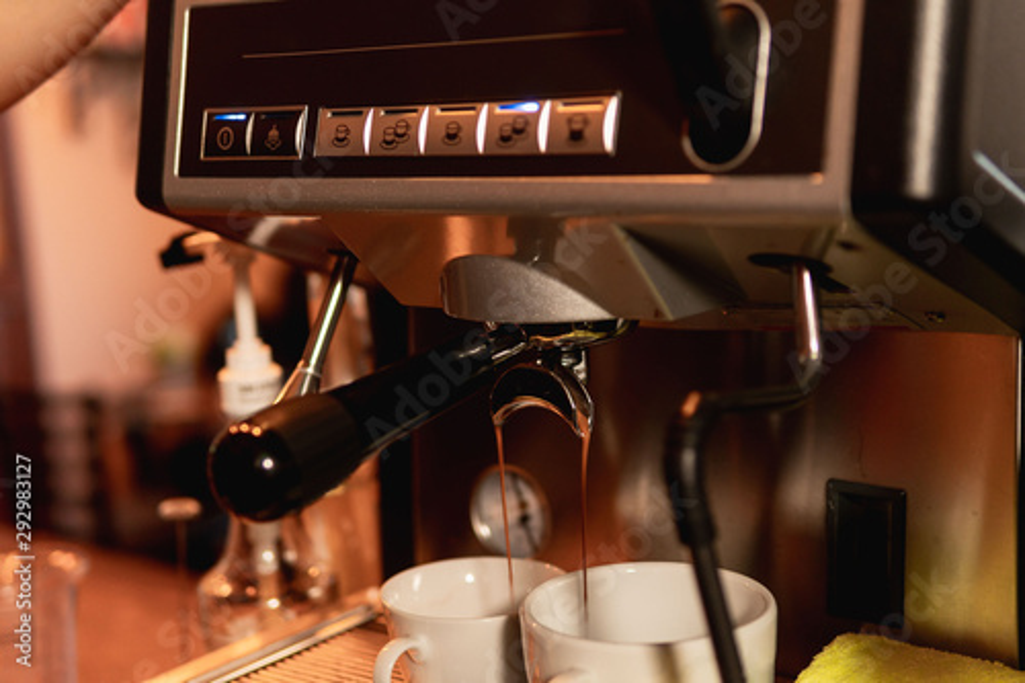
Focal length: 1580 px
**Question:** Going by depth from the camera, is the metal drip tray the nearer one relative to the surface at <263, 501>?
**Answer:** nope

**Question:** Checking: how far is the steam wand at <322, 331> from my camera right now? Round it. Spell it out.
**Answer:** sixty-six centimetres

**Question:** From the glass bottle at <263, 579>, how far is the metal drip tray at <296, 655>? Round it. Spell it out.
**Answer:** ten centimetres

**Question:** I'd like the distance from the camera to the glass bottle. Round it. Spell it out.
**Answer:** eighty-six centimetres

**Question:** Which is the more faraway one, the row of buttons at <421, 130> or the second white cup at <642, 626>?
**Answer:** the second white cup

